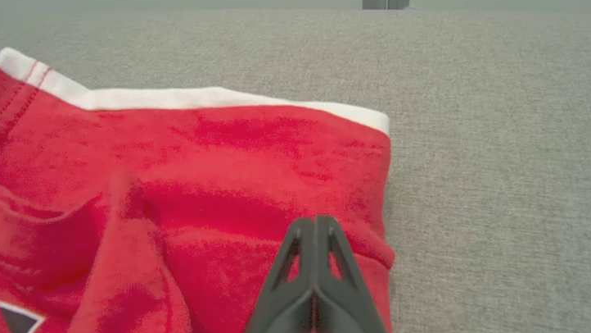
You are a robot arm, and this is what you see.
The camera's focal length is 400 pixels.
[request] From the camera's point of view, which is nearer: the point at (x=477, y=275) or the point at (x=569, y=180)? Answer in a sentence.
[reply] Looking at the point at (x=477, y=275) and the point at (x=569, y=180), the camera sits closer to the point at (x=477, y=275).
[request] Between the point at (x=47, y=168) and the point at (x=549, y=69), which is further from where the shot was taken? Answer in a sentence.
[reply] Out of the point at (x=549, y=69) and the point at (x=47, y=168), the one further from the camera is the point at (x=549, y=69).
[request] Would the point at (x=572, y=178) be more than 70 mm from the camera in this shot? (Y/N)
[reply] Y
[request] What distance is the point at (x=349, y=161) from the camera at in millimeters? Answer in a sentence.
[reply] The distance between the lens and the point at (x=349, y=161) is 158 mm.
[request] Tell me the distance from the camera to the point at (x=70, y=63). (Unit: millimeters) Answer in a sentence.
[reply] The image puts the point at (x=70, y=63) at a depth of 309 mm.
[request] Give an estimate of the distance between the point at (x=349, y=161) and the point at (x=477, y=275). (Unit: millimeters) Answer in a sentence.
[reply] The straight-line distance between the point at (x=349, y=161) and the point at (x=477, y=275) is 66 mm.
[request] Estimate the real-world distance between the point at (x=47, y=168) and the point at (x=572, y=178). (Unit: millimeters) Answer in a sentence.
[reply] Between the point at (x=47, y=168) and the point at (x=572, y=178), the distance is 238 mm.
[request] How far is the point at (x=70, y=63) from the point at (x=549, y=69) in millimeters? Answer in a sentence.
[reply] As the crow flies, the point at (x=70, y=63) to the point at (x=549, y=69) is 331 mm.
